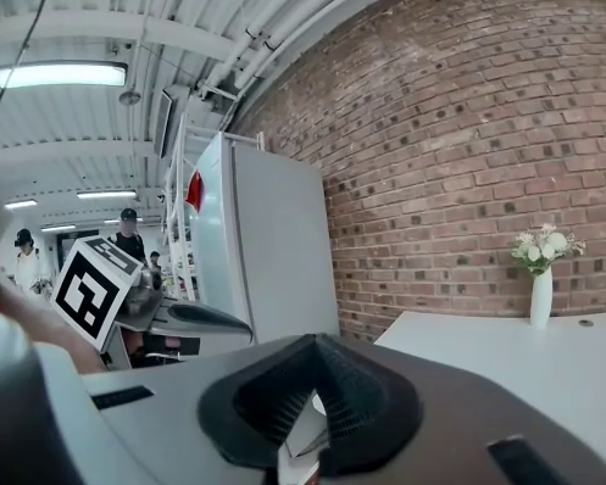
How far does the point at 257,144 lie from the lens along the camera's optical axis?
1.33 metres

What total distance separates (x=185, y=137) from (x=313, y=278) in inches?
46.16

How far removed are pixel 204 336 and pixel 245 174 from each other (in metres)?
0.59

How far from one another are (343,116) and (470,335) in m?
1.13

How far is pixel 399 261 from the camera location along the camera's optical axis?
0.74 m

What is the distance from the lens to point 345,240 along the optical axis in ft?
3.09

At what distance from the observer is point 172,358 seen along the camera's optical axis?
13.1cm

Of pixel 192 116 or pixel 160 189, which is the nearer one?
pixel 192 116

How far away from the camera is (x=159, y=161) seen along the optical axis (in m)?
3.00

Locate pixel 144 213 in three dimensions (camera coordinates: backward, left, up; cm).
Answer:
(-419.4, 433.4, 82.1)

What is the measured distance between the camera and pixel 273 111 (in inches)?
53.10

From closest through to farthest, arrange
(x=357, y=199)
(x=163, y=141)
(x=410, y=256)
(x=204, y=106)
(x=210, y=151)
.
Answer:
(x=210, y=151)
(x=410, y=256)
(x=357, y=199)
(x=204, y=106)
(x=163, y=141)

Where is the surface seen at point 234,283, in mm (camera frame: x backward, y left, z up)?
(-554, 215, -127)

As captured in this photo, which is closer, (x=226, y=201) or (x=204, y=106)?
(x=226, y=201)

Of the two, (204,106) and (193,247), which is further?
(204,106)

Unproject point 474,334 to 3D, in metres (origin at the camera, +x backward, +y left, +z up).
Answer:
(-0.412, -0.552, -0.293)

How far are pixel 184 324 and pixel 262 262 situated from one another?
1.634 ft

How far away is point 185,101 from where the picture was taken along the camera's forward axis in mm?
1464

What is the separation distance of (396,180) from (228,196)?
66.8 cm

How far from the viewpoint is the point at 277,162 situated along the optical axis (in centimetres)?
73.2

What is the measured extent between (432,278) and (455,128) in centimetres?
60.2

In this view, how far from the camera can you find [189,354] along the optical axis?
137 mm

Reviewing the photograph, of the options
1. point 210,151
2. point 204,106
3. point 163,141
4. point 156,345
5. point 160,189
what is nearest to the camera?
point 156,345
